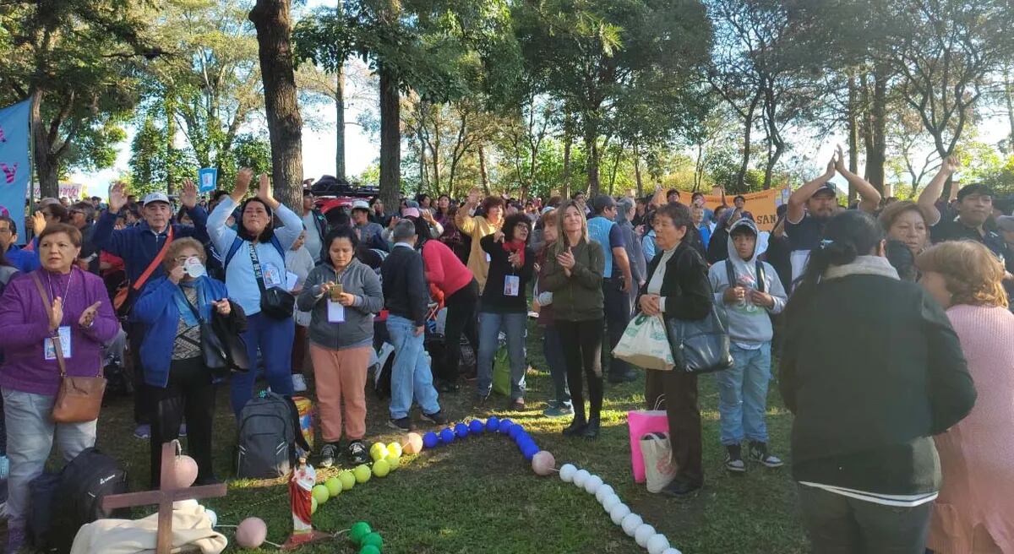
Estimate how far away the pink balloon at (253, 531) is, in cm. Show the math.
Endpoints: (235, 532), (267, 532)
Real span ~ 17.6 cm
Span in the image = 267 - 235 = 32 px
Focal length ~ 640 px
Distance = focal length * real span / span in the image = 640 * 17.6 / 32 = 352.0 cm
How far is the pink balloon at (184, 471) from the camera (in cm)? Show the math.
Endpoints: (185, 455), (185, 488)
Real span ~ 17.6 cm
Span in the image = 488 - 455 = 33 px
Distance = focal length * real span / span in the image = 640 * 17.6 / 33 = 341.3 cm
